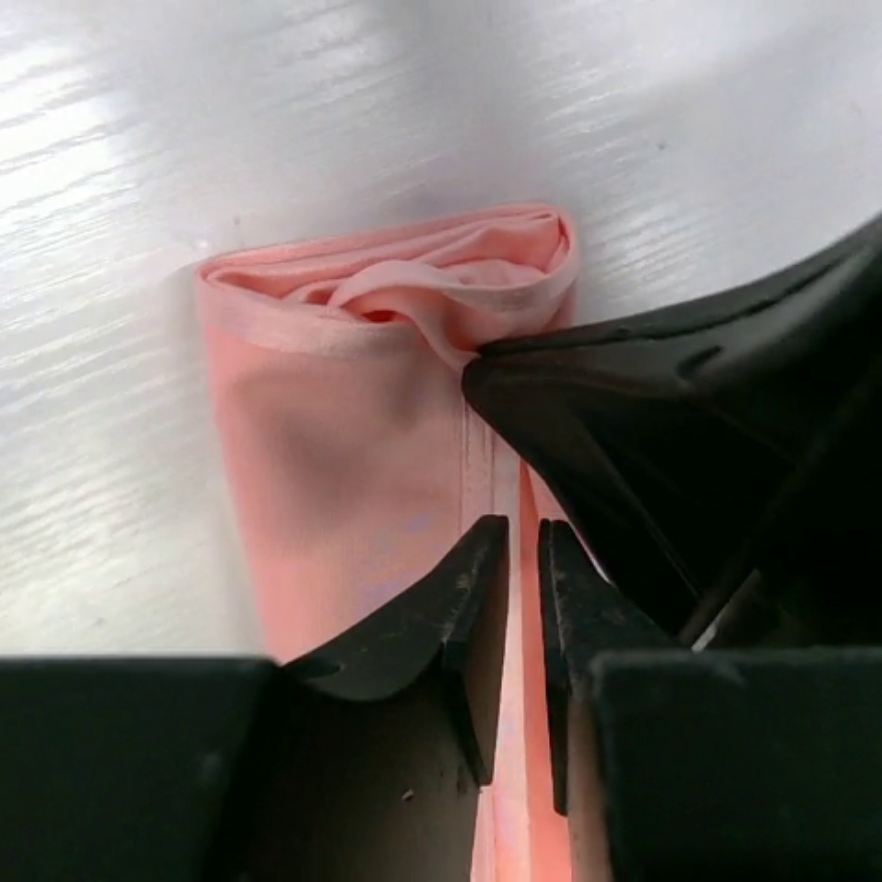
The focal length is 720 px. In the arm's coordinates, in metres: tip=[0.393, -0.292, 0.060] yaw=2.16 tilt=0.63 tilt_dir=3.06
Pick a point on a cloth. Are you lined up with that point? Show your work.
Cloth: pixel (359, 460)
Going straight down, the gripper lands at: (468, 464)
Error right in the image ≈ -0.026 m
Error up in the image ≈ 0.005 m
Image right, in the arm's axes = (cos(yaw), sin(yaw)) = (cos(2.16), sin(2.16)) = (-0.556, 0.831)
Image up, in the arm's axes = (-sin(yaw), cos(yaw)) = (-0.831, -0.556)
Move = error right * image right + error up * image up = -0.026 * (-0.556, 0.831) + 0.005 * (-0.831, -0.556) = (0.010, -0.024) m
New position = tip + move = (0.393, -0.292) + (0.010, -0.024) = (0.403, -0.316) m
Length of the move = sqrt(0.010^2 + (-0.024)^2) = 0.026 m
Lined up (within 0.02 m)? 0.026 >= 0.02, so no
